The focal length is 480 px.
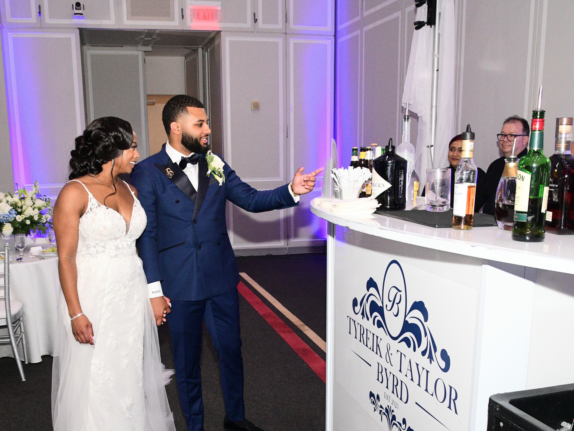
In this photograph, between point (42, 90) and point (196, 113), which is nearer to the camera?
point (196, 113)

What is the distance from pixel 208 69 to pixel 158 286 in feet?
19.5

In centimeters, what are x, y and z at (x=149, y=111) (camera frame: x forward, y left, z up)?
(906, 255, 192)

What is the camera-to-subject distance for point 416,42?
3.96 m

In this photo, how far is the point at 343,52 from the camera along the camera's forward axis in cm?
687

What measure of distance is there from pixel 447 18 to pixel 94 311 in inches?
126

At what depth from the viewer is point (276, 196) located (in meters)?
2.63

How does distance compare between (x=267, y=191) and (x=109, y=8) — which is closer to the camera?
(x=267, y=191)

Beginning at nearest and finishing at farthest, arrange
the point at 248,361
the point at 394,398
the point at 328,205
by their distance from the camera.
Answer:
the point at 394,398
the point at 328,205
the point at 248,361

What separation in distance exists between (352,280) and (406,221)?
47cm

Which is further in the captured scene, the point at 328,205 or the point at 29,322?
the point at 29,322

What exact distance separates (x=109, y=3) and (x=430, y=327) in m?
6.48

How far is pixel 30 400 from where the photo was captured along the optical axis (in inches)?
126

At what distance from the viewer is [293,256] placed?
23.7 ft

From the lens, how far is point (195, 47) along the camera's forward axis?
7.95m

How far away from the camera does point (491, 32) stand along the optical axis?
4020 mm

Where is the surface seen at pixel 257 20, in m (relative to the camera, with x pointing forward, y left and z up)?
(6.80, 0.41, 2.74)

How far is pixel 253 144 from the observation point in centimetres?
708

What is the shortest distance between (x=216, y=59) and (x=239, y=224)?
7.99ft

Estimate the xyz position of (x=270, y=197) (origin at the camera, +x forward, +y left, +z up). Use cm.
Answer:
(267, 9, 10)

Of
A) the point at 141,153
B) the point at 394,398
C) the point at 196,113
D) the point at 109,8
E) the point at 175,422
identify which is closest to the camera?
the point at 394,398

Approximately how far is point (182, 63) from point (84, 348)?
7580 mm

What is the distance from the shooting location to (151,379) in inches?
96.0
